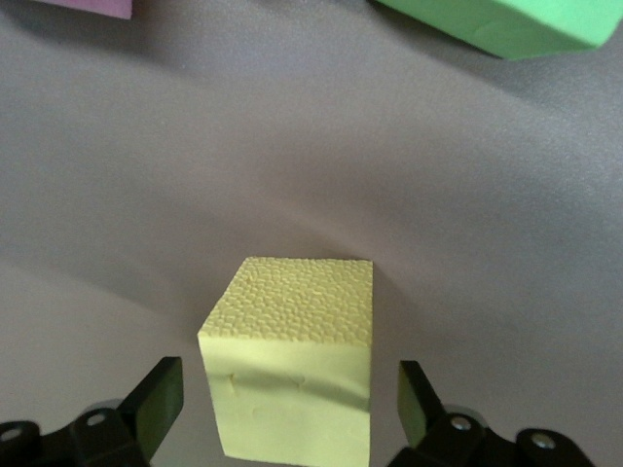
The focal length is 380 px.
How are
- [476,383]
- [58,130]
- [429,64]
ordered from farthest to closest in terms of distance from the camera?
1. [476,383]
2. [58,130]
3. [429,64]

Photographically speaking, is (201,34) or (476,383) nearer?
(201,34)

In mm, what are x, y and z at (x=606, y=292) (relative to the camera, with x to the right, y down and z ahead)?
(132, 25, 169)

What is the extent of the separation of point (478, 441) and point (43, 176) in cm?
20.2

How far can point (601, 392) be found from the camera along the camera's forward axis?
19.1cm

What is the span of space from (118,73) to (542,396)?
0.25m

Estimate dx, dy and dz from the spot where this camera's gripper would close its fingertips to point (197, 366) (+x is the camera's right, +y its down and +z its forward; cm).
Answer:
(-5.6, 1.0, 4.7)

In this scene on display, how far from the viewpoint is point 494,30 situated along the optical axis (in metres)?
0.10

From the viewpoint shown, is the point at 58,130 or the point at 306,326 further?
the point at 58,130

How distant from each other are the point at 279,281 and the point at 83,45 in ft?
0.40

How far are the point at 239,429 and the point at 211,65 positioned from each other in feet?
0.46

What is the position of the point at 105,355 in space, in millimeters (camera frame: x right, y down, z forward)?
(-120, 68, 215)

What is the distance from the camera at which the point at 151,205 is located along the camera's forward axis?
17.4cm

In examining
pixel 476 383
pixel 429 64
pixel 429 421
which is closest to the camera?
pixel 429 421

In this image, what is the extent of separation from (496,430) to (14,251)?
275 mm

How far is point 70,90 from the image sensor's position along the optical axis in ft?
0.51

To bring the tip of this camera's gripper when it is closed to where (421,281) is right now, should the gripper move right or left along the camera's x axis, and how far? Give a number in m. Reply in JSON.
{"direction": "right", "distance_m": 0.060}

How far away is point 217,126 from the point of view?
0.16m

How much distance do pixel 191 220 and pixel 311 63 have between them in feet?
0.28

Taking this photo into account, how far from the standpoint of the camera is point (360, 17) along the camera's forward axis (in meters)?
0.14

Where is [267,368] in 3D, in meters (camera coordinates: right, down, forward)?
(-0.016, 0.045, 0.129)

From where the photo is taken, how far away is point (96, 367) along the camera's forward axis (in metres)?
0.22

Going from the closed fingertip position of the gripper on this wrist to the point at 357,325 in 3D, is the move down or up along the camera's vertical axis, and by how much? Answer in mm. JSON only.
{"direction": "up", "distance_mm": 32}

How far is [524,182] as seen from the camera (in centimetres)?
15.3

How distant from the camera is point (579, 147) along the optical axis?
5.74 inches

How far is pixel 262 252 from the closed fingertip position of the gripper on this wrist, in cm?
5.9

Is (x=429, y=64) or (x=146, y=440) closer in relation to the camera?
(x=146, y=440)
